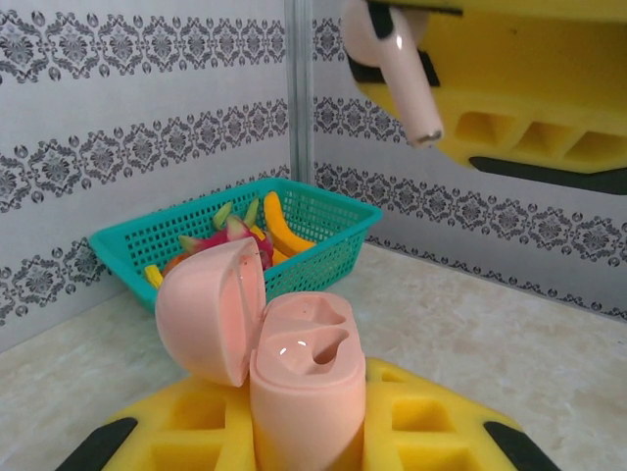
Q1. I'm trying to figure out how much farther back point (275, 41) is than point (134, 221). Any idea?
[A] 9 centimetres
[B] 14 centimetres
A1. B

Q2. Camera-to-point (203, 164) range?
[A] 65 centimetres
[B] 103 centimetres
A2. A

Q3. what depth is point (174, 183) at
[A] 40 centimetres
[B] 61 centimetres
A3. B

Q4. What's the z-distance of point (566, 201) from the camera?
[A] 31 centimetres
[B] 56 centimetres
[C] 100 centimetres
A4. B

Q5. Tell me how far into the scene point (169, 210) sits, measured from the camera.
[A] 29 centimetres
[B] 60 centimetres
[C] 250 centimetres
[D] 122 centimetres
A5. B

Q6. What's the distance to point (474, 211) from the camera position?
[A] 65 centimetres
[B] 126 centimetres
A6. A

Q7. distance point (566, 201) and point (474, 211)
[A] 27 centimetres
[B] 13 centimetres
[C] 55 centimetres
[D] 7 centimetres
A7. B

